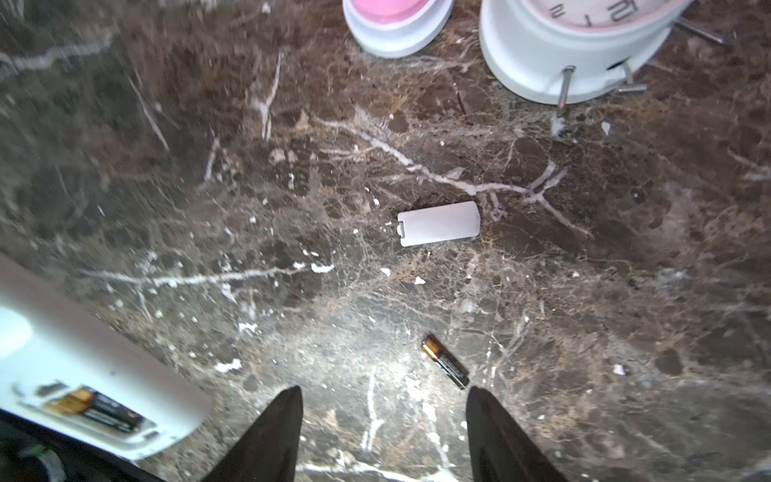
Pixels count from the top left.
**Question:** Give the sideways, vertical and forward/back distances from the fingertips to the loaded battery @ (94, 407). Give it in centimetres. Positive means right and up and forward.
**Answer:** -14.0, -3.6, 2.5

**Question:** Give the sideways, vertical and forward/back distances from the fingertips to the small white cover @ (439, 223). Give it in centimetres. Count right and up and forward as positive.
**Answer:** 4.6, 1.1, 13.1

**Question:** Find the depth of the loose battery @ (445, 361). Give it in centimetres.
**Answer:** 20.8

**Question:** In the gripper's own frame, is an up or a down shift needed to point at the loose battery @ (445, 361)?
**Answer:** down

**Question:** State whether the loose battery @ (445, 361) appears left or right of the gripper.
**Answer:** right

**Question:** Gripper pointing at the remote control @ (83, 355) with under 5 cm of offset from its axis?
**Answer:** No

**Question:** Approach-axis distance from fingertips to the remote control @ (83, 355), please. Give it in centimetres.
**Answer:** 2.5

